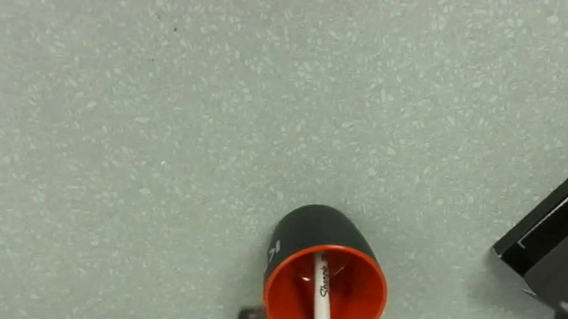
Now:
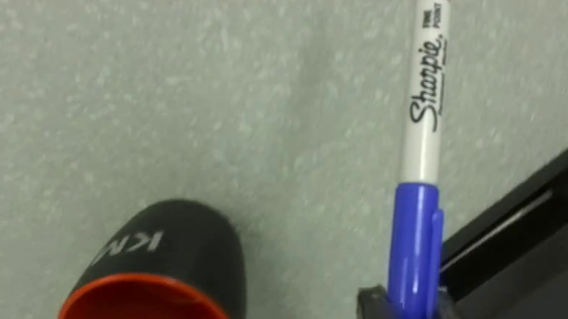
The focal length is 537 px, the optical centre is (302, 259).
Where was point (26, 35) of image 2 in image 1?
[253, 103]
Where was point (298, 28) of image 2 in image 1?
[431, 83]
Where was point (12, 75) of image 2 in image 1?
[239, 130]
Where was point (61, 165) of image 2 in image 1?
[262, 189]
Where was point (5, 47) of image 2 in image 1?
[238, 112]
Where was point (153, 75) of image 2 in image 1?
[333, 121]
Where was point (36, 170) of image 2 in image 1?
[244, 194]
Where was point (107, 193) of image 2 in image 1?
[291, 206]
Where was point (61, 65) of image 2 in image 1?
[273, 120]
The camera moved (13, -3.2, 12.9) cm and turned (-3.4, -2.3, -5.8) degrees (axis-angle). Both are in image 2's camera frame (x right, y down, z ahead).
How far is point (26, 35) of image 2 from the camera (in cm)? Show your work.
Match in image 1: (253, 103)
Lens distortion: small
Without the rotation = (253, 103) rotated by (3.4, 2.3, 5.8) degrees = (292, 65)
Disparity in x = 292 - 26 = 266 px
Pixels from centre = 292 - 302 = -10 px
Depth = (focal length · move right - pixels from centre · move ahead) / disparity = (537 · 13 - (-10) · 12.9) / 266 = (6981 - (-129)) / 266 = 7110 / 266 = 26.7 cm
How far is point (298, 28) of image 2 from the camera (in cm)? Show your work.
Match in image 1: (431, 83)
Lens distortion: small
Without the rotation = (431, 83) rotated by (3.4, 2.3, 5.8) degrees = (476, 60)
Disparity in x = 476 - 298 = 178 px
Pixels from centre = 476 - 302 = 174 px
Depth = (focal length · move right - pixels from centre · move ahead) / disparity = (537 · 13 - 174 · 12.9) / 178 = (6981 - 2244.6) / 178 = 4736.4 / 178 = 26.6 cm
